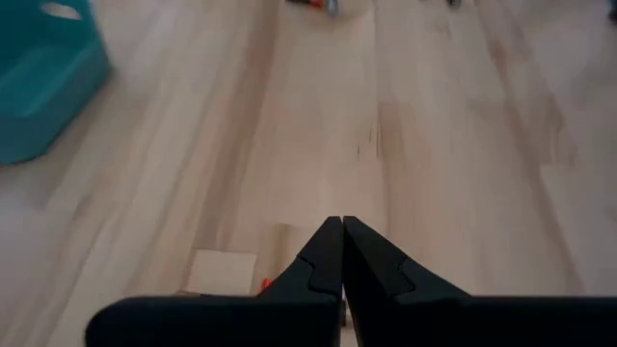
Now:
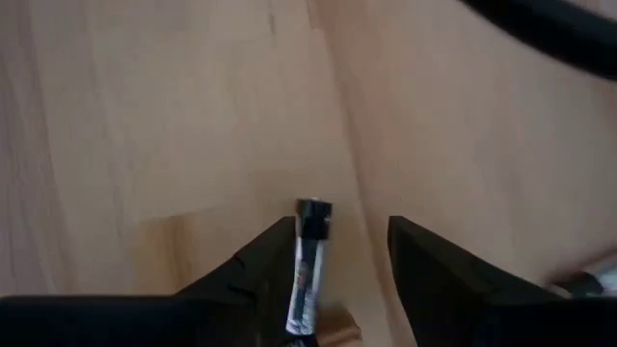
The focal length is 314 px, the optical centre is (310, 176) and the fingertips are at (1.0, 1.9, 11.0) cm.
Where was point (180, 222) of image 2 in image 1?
[285, 228]
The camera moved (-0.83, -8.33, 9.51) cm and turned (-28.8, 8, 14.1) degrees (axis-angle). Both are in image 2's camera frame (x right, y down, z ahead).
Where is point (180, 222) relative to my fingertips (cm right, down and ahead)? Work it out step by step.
Same point in image 1: (285, 228)
Lens distortion: small
With the camera's turn undone = (285, 228) rotated by (28.8, -8, -14.1) degrees = (232, 77)
Disparity in y = 77 − 222 = -145 px
Pixels from centre = 77 − 176 = -99 px
Depth = (focal length × move down − pixels from centre × move ahead) ÷ disparity = (314 × (-8.33) − (-99) × 9.51) ÷ (-145) = (-2615.62 − (-941.49)) ÷ (-145) = -1674.13 ÷ (-145) = 11.5 cm
Right of the camera = (x − centre x) × depth ÷ focal length = (180 − 310) × 11.5 ÷ 314 = -4.8 cm
Down from the camera = (y − centre y) × depth ÷ focal length = (222 − 176) × 11.5 ÷ 314 = 1.7 cm
From the fingertips = (right, down, depth) − fingertips = (-4.8, 1.7, 11.5) − (1.0, 1.9, 11.0) = (-5.8, -0.2, 0.5) cm
Between the fingers? no
